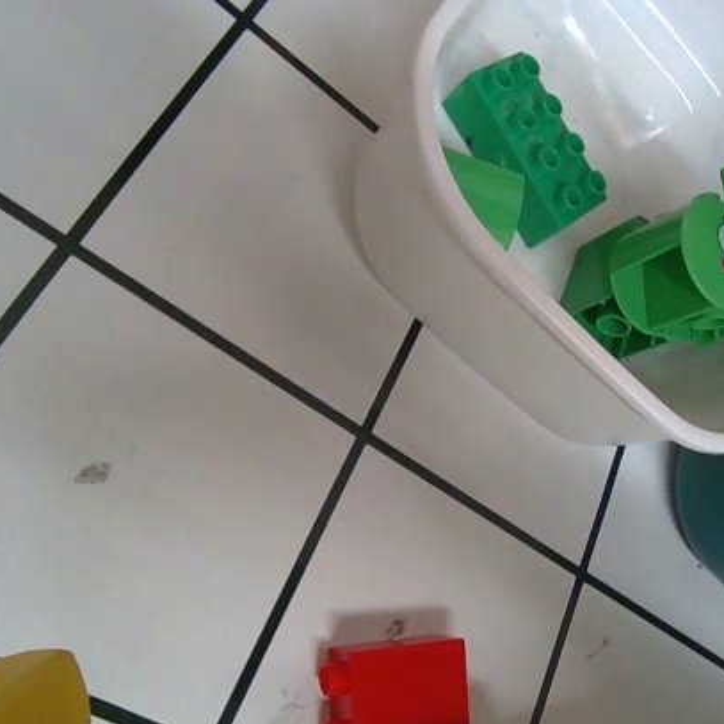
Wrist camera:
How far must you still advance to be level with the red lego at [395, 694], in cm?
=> The red lego at [395, 694] is 7.5 cm ahead.
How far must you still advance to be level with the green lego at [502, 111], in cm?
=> The green lego at [502, 111] is 20.7 cm ahead.
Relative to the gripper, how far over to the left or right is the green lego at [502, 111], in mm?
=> It's 29 mm to the right.
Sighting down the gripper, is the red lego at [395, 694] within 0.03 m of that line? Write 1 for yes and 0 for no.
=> 0
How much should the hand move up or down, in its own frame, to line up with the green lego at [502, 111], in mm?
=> Shift 63 mm up.
